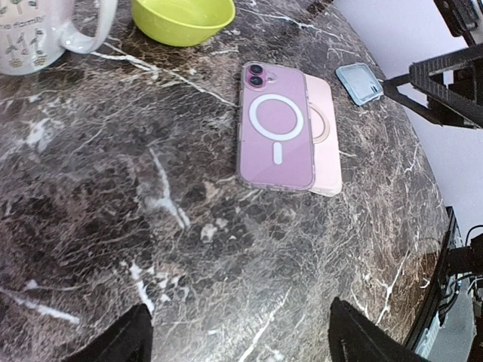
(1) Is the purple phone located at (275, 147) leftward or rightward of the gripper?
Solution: The purple phone located at (275, 147)? right.
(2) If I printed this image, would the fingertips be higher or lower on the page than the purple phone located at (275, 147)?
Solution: The fingertips are lower in the image.
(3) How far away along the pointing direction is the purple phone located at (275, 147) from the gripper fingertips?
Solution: 0.169 meters more.
